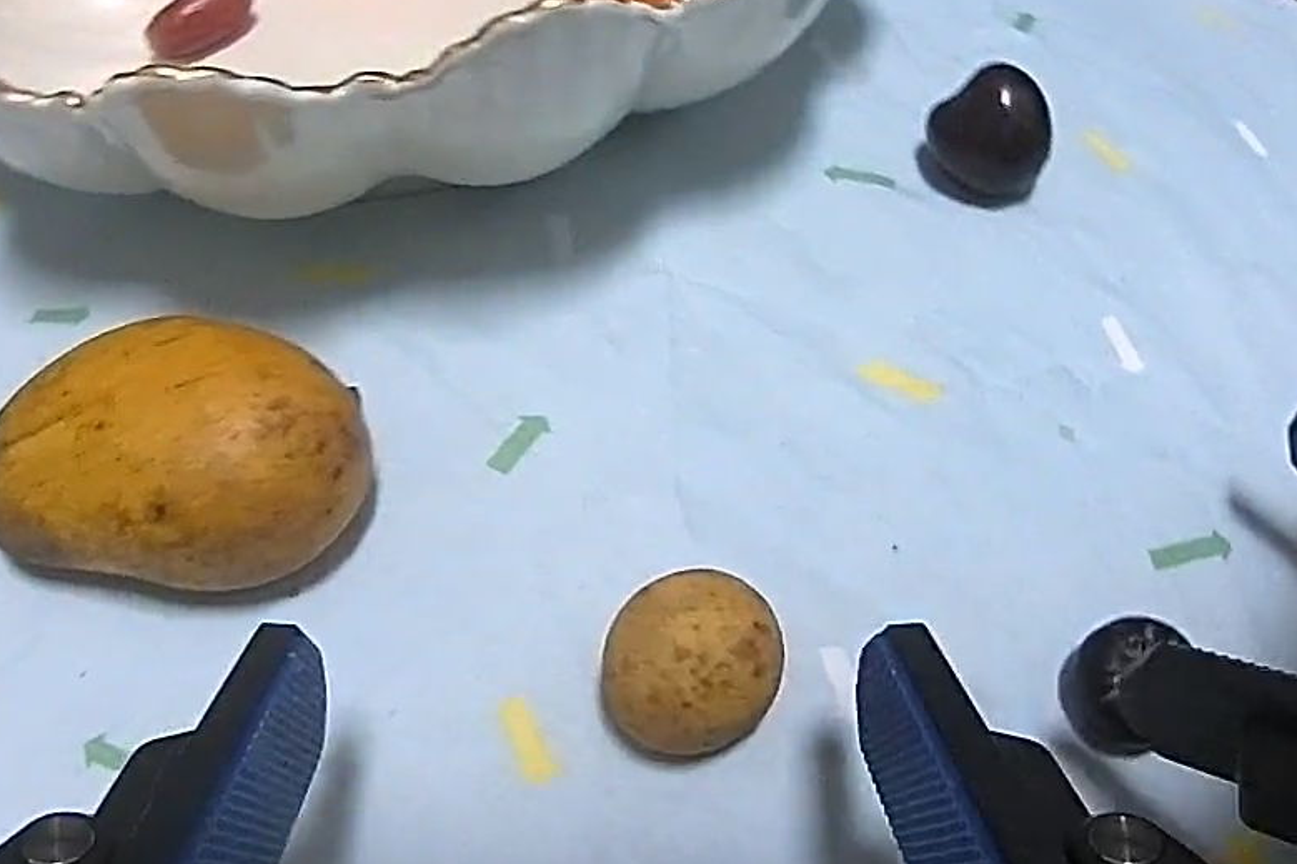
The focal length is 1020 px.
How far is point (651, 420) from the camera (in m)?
0.184
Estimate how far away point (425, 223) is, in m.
0.221
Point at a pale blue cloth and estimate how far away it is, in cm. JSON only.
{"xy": [706, 313], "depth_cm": 20.0}
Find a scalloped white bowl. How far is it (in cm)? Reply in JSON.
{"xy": [340, 147], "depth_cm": 16.9}
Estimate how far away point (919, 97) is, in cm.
24.1
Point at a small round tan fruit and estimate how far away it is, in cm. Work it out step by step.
Pixel: (693, 663)
Opposite edges: (692, 570), (692, 761)
Size in pixels = 761 - 570 = 191 px
Real size ≈ 2.7 cm
Distance from the camera = focal length * real size / size in pixels = 1020 * 2.7 / 191 = 14.4 cm
